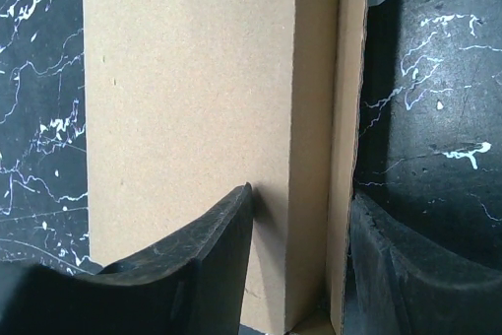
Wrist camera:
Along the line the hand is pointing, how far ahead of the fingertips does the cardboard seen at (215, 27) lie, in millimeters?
The fingertips would come level with the cardboard seen at (215, 27) after a forward move of 52 millimeters.
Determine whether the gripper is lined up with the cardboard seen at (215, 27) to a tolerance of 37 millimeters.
no
